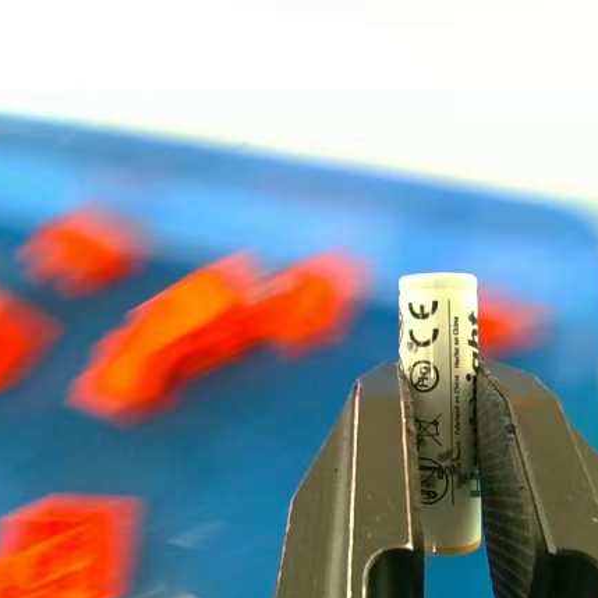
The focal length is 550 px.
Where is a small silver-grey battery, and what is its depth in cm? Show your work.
Position in the image: (438, 418)
Opposite edges: (439, 273), (439, 552)
Size in the image = 552 − 273 = 279 px
Real size ≈ 4.7 cm
Distance = focal length × real size / size in the image = 550 × 4.7 / 279 = 9.3 cm
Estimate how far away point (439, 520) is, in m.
0.09
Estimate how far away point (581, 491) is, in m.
0.06
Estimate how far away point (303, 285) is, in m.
0.20
